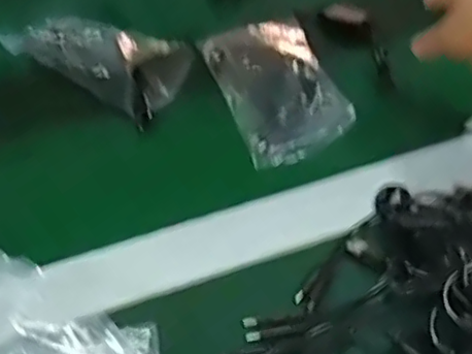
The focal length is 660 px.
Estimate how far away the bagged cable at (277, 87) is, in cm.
57.0
